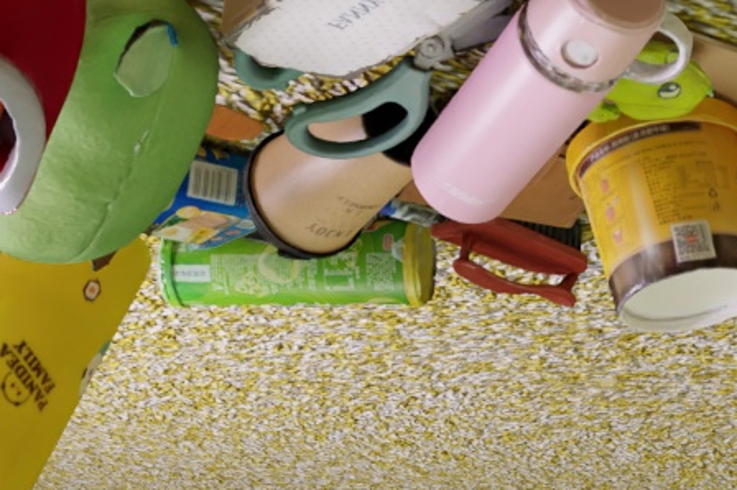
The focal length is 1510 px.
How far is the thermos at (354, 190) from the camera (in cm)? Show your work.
Edges: (249, 164), (435, 117)
True span parallel to the image plane ~ 12.5 cm
Apparent span = sqrt((435 - 249)**2 + (164 - 117)**2) = 192 px
Depth = focal length * true span / apparent span = 1510 * 12.5 / 192 = 98.3 cm
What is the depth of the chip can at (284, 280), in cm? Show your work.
Edges: (161, 264), (435, 262)
True span parallel to the image plane ~ 22.1 cm
Apparent span = sqrt((435 - 161)**2 + (264 - 262)**2) = 274 px
Depth = focal length * true span / apparent span = 1510 * 22.1 / 274 = 121.8 cm
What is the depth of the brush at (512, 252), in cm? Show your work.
Edges: (434, 236), (586, 254)
True span parallel to the image plane ~ 11.8 cm
Apparent span = sqrt((586 - 434)**2 + (254 - 236)**2) = 153 px
Depth = focal length * true span / apparent span = 1510 * 11.8 / 153 = 116.5 cm
